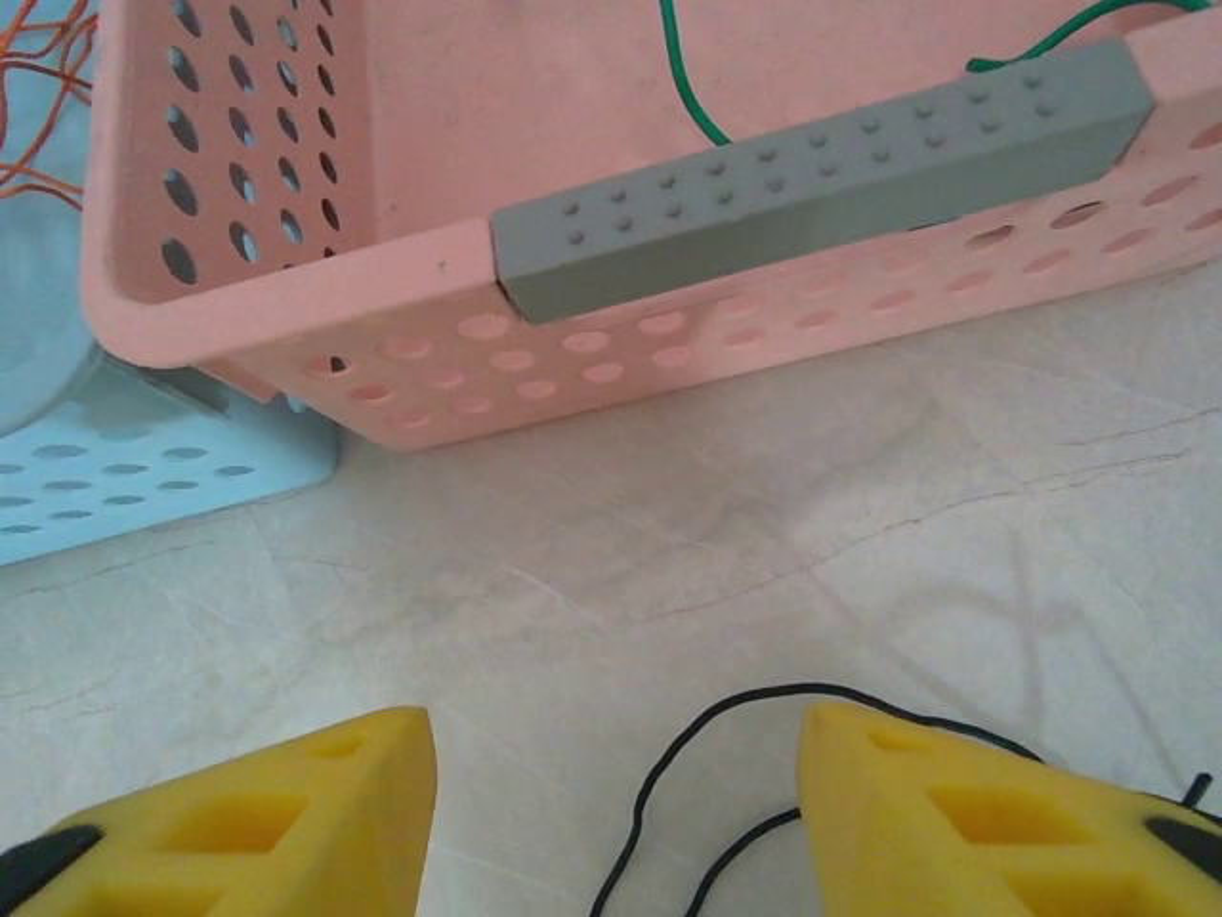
Input: Compared to the pink basket at (285, 325), is the grey block at (821, 184) more to the left or to the right in this photo?
Output: right
Input: quick one: in the image, would the pink basket at (285, 325) go down or up to get to the grey block at (821, 184)?
Output: up
Input: Is the width of the grey block at (821, 184) smaller than 3.5 cm?
Output: Yep.
